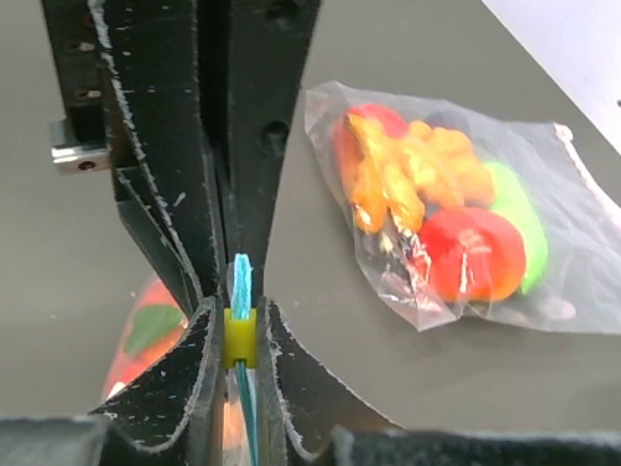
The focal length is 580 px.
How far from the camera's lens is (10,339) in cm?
32.4

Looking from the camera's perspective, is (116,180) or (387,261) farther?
(387,261)

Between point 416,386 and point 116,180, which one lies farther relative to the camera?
point 416,386

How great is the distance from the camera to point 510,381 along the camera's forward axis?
42.5 cm

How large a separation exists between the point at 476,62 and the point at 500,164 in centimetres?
24.4

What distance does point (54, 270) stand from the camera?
361 millimetres

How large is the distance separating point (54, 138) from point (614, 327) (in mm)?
425

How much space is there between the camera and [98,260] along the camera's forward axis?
1.233 ft

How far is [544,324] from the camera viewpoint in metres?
0.421

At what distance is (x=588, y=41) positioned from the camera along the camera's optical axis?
2.259 ft

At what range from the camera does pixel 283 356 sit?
10.3 cm

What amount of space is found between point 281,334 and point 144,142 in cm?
5.8

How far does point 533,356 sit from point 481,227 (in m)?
0.115

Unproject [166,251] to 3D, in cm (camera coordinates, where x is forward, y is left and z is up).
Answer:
(18.3, 4.7, -0.6)

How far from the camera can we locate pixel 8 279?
1.135 feet

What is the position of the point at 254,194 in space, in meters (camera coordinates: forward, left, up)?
(0.154, 0.015, 0.010)

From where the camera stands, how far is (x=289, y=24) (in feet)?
0.425

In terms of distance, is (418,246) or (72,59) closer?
(72,59)

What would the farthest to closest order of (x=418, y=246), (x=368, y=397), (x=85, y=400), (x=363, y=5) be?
(x=363, y=5) > (x=418, y=246) > (x=368, y=397) > (x=85, y=400)

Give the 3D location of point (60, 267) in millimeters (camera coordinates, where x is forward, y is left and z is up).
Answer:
(363, 164, -23)

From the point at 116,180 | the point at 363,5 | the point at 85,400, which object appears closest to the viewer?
the point at 116,180

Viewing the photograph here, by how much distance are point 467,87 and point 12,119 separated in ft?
1.549

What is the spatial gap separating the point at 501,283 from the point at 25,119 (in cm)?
37.4
